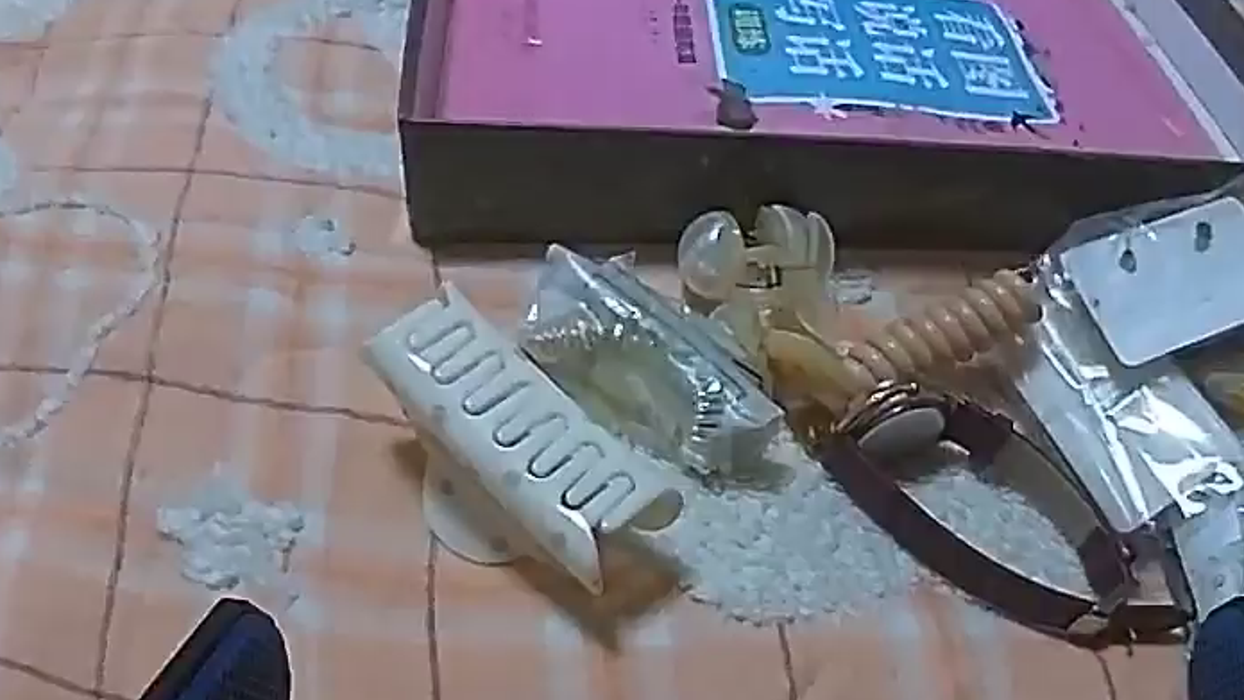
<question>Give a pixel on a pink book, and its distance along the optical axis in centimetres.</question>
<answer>x=843, y=59, 38.5 cm</answer>
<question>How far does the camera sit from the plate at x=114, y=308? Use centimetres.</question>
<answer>This image doesn't seem to have a plate in it.</answer>
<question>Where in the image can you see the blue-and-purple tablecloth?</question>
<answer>I'd need a view that shows the blue-and-purple tablecloth, and this one doesn't.</answer>
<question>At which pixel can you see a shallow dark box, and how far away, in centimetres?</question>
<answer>x=1209, y=15, 41.4 cm</answer>
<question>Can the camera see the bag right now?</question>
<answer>Yes</answer>
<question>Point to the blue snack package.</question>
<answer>I can't tell, because I don't see any blue snack package.</answer>
